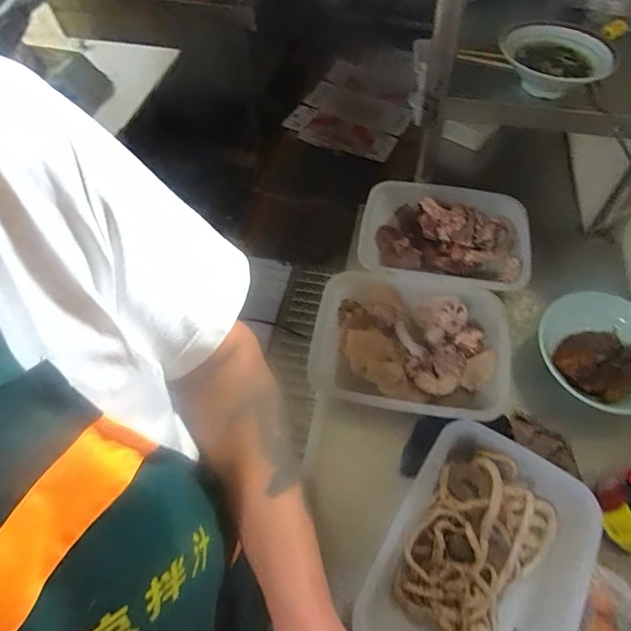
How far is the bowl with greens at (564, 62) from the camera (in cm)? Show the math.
Endpoints: (503, 57), (615, 57)
Real size ≈ 21.1 cm
Apparent size = 615 - 503 = 112 px
Focal length ≈ 440 px
Depth = focal length · real size / apparent size = 440 · 21.1 / 112 = 82.9 cm
